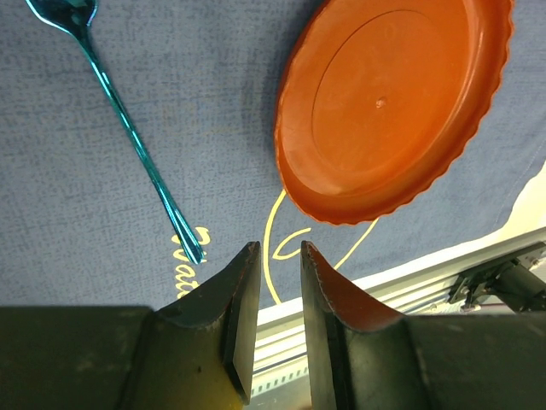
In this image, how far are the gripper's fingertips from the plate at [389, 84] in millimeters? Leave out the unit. 135
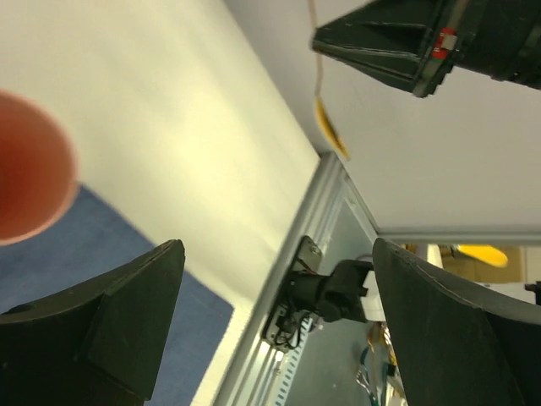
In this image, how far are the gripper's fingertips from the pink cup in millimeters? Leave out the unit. 192
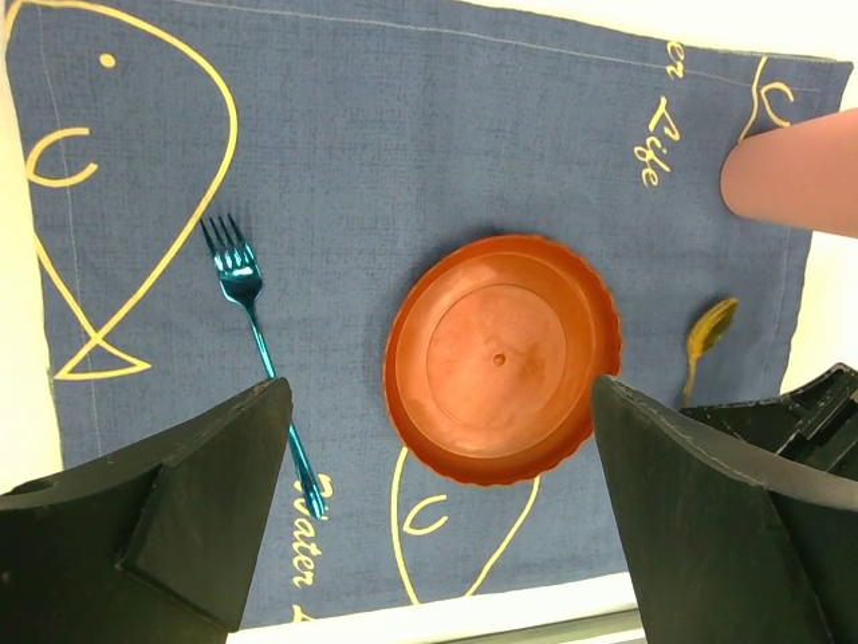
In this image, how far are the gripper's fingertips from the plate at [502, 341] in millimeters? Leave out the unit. 222
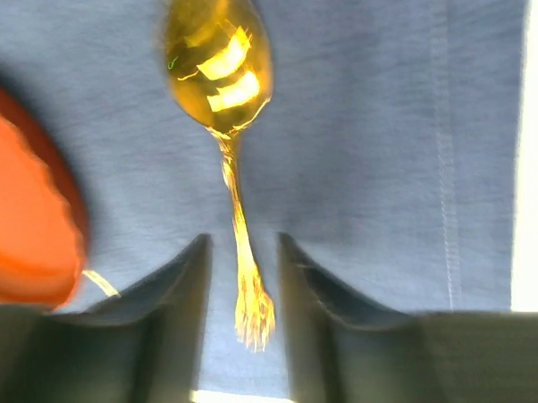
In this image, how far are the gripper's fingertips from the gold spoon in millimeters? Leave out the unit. 79
